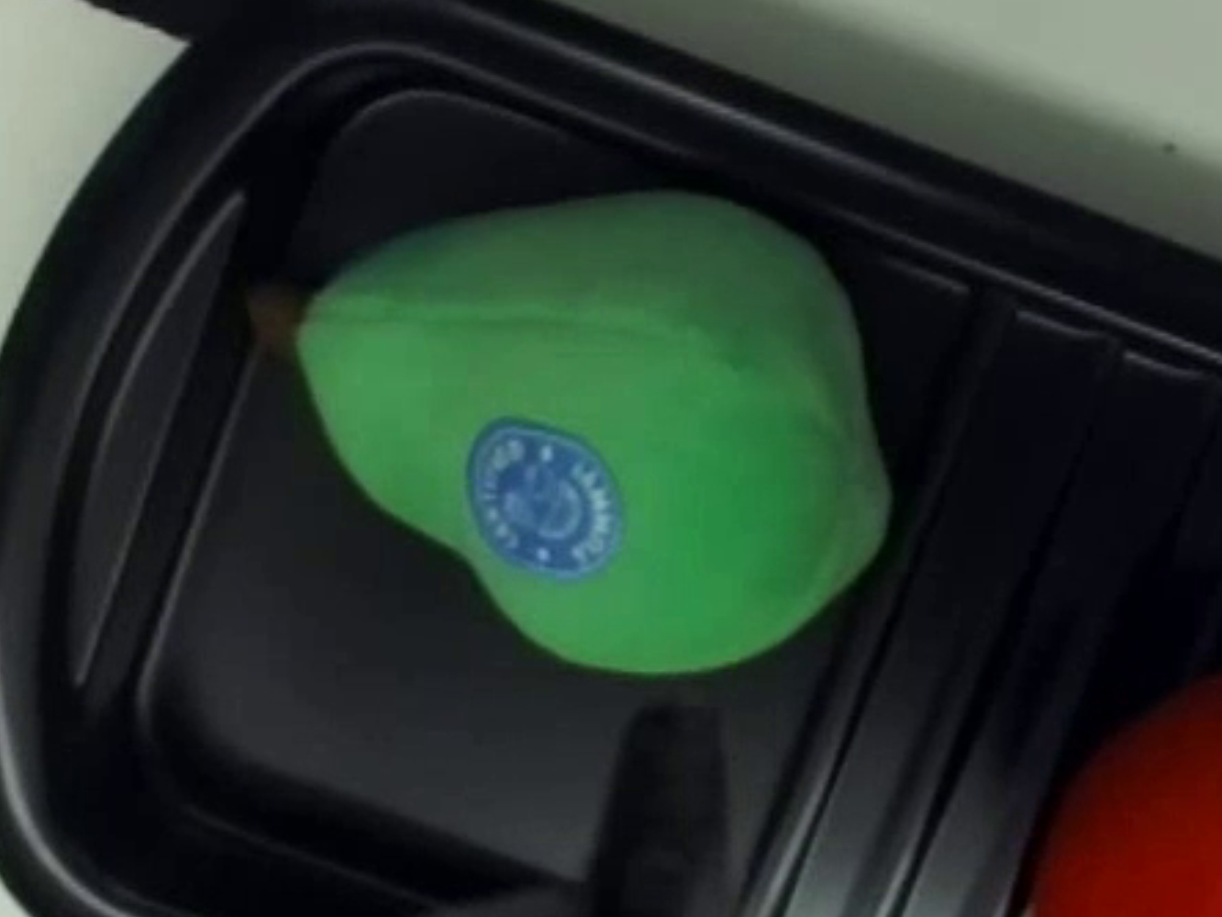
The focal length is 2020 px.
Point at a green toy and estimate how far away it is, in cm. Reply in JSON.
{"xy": [604, 441], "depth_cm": 25.1}
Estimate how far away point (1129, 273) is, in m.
0.284
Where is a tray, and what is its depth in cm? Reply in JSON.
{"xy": [9, 618], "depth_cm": 29.5}
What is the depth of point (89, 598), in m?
0.304
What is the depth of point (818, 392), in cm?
25.5
